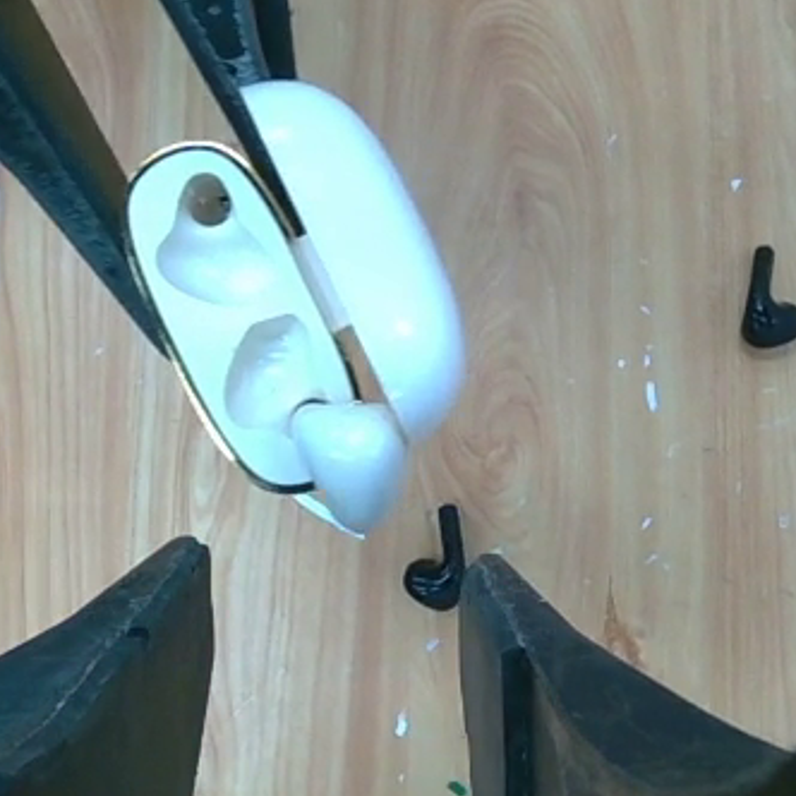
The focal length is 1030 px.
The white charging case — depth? 14.7 cm
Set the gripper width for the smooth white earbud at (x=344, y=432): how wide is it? 1.3 cm
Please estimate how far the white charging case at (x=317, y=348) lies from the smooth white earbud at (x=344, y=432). 1.8 cm
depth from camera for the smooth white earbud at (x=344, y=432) 13.4 cm
